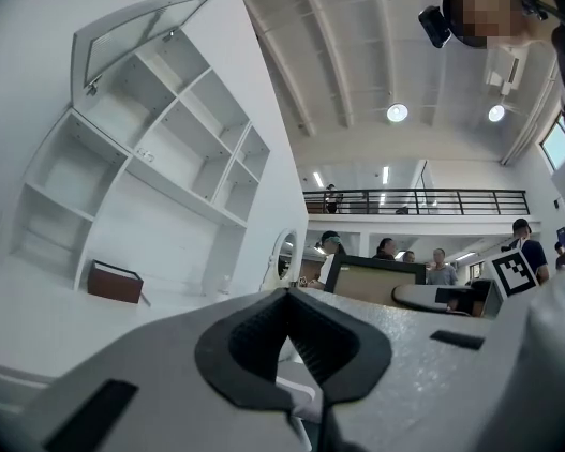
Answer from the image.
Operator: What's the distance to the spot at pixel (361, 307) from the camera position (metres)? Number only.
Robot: 0.080
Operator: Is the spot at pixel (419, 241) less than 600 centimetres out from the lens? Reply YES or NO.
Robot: YES
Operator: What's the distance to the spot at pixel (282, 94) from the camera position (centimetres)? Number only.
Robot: 405.4
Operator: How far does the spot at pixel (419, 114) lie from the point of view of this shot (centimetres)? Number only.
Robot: 343.4
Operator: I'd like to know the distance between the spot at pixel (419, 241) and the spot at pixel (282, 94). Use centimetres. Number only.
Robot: 602.8
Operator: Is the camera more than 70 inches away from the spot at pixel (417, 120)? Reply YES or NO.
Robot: YES
